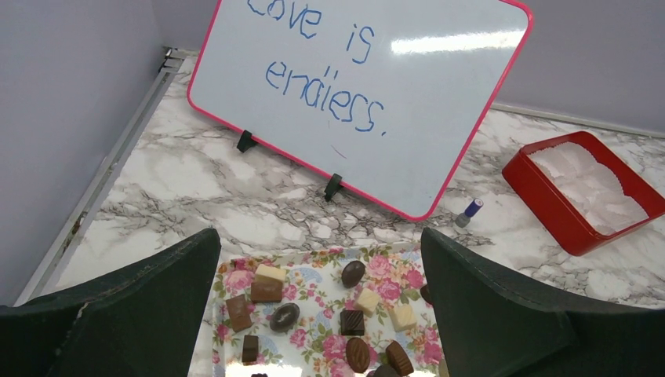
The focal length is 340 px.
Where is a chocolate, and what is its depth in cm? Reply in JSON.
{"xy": [354, 270], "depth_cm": 41.6}
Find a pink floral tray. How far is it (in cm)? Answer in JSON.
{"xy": [301, 353], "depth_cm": 36.9}
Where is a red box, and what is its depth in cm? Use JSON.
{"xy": [573, 232], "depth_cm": 49.7}
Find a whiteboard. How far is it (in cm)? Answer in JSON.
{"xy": [356, 82], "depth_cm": 46.7}
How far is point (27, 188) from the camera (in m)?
0.385
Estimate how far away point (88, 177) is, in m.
0.483
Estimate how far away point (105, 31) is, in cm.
48.6
